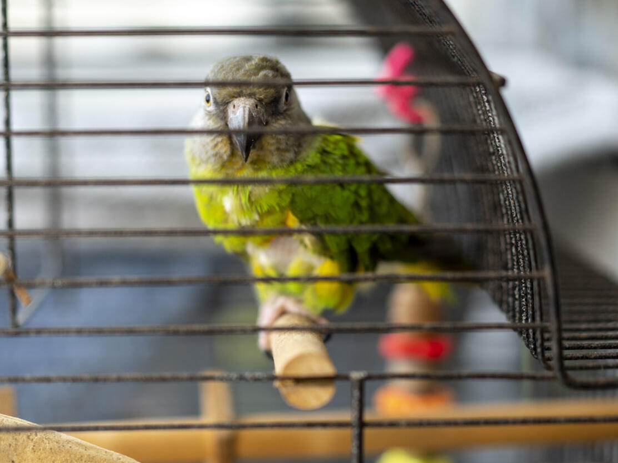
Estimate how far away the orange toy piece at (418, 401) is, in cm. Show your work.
Endpoints: (373, 399), (453, 399)
True span ≈ 6.8 cm
Apparent span = 453 - 373 = 80 px
Focal length ≈ 1710 px
Depth = focal length · true span / apparent span = 1710 · 6.8 / 80 = 145.3 cm
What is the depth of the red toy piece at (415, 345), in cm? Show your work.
Endpoints: (378, 345), (452, 347)
True span ≈ 6.1 cm
Apparent span = √((452 - 378)² + (347 - 345)²) = 74 px
Depth = focal length · true span / apparent span = 1710 · 6.1 / 74 = 141.0 cm
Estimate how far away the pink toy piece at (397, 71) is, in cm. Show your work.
Endpoints: (400, 42), (411, 123)
True span ≈ 5.5 cm
Apparent span = √((411 - 400)² + (123 - 42)²) = 82 px
Depth = focal length · true span / apparent span = 1710 · 5.5 / 82 = 114.7 cm
